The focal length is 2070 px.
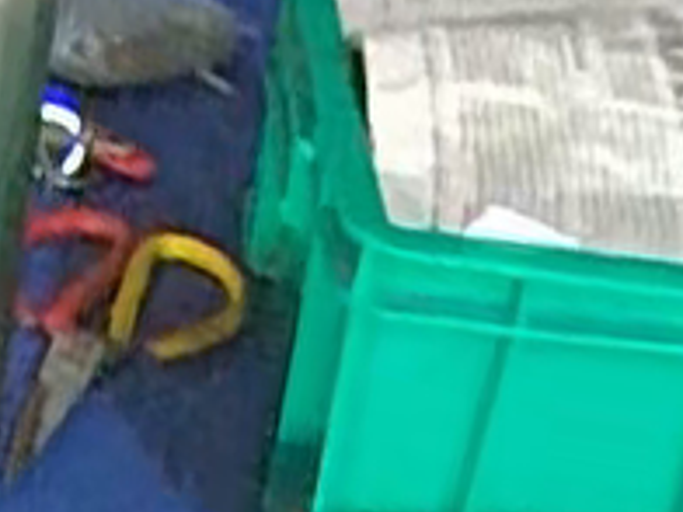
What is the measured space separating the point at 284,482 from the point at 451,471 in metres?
0.063

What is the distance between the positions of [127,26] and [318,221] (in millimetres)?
326

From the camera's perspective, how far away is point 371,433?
632 mm

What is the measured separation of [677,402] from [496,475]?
0.059 m

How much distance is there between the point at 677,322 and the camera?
596 millimetres

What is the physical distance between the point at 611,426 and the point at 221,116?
333mm

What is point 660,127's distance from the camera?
0.662 metres

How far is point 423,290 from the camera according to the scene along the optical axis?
0.593m

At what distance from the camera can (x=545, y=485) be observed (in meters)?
0.639

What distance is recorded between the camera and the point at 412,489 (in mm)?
642

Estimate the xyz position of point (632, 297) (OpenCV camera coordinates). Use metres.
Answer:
(0.080, 0.012, 0.591)

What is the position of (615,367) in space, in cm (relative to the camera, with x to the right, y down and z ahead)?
(7.7, 3.2, 60.9)

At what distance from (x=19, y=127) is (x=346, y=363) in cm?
12.8

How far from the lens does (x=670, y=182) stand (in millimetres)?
655

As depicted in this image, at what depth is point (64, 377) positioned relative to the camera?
0.710 meters

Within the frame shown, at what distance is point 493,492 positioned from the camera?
2.109ft

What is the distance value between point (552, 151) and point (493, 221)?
77 millimetres

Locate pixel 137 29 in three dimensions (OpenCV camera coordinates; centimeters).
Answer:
(-9.1, -10.2, 92.8)
